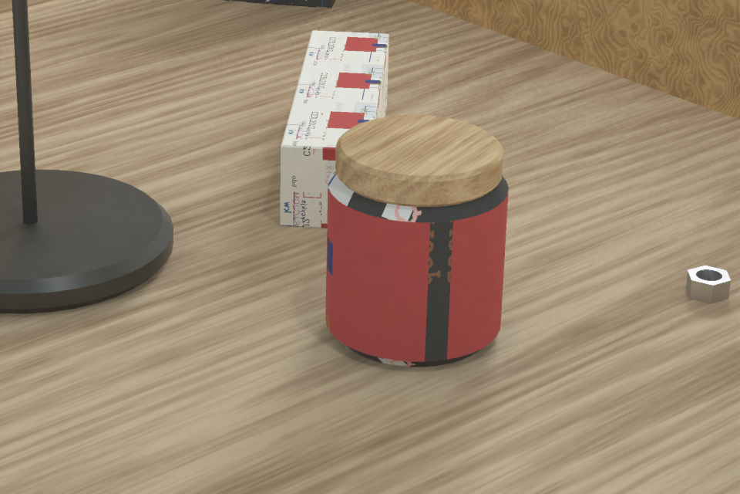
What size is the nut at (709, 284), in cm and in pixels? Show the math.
Actual span: about 2.1 cm
Edges: (687, 282), (729, 287)
Span in pixels = sqrt((729 - 687)^2 + (287 - 282)^2) = 42 px
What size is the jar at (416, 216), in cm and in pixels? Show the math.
Actual span: about 11.8 cm
Edges: (414, 366), (419, 115)
Span in pixels = sqrt((419 - 414)^2 + (366 - 115)^2) = 251 px
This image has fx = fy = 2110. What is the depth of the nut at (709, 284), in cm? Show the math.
Distance = focal length * actual span / span in pixels = 2110 * 2.1 / 42 = 105.5 cm
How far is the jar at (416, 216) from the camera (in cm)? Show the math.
Distance = focal length * actual span / span in pixels = 2110 * 11.8 / 251 = 99.2 cm
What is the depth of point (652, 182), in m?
1.160
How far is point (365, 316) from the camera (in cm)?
95.0
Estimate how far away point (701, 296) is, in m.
1.027
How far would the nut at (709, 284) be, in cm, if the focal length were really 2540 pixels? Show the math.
Distance = focal length * actual span / span in pixels = 2540 * 2.1 / 42 = 127.0 cm
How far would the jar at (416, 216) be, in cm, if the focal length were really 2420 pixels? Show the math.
Distance = focal length * actual span / span in pixels = 2420 * 11.8 / 251 = 113.8 cm
